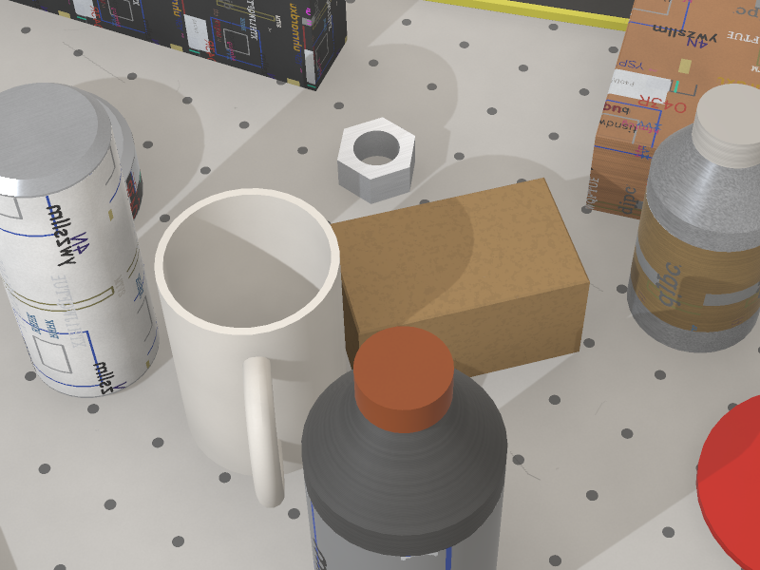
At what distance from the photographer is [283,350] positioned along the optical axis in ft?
1.755

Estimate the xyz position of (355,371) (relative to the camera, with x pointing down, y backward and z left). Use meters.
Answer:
(0.026, -0.457, 0.007)

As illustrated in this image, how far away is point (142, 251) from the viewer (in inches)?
26.30

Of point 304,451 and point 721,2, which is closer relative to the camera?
point 304,451

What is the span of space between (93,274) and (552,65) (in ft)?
0.893

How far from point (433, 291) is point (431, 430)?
0.437 ft

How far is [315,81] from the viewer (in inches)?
28.25

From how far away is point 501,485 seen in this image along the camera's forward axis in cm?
49.1

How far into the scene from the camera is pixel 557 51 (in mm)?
736

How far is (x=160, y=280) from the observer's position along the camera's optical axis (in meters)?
0.537

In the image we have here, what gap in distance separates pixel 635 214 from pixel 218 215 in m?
0.200

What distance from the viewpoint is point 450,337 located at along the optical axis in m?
0.599

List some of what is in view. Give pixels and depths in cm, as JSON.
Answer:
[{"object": "mug", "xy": [250, 285], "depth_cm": 60.3}, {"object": "can", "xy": [71, 243], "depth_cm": 54.2}]

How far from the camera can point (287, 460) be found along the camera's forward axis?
593 mm

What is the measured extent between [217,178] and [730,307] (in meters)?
0.235

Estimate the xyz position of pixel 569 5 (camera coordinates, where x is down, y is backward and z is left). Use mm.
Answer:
(-135, -743, -92)

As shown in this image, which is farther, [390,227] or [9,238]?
[390,227]
